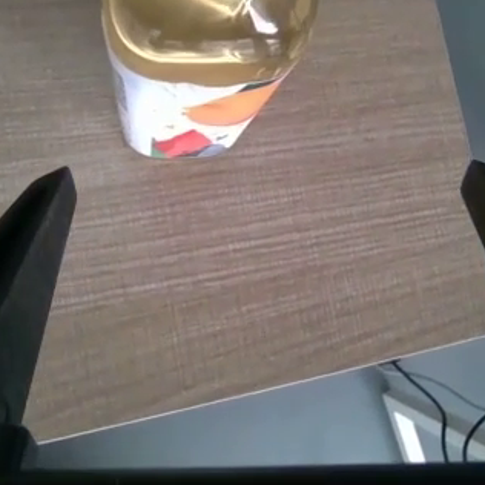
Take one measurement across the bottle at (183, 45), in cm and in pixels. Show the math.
Real size ≈ 5.5 cm
Endpoints: (108, 45), (306, 45)
Size in pixels = 306 - 108 = 198 px
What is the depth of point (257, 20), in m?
0.13
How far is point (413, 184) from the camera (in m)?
0.28
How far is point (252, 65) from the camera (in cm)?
13.7
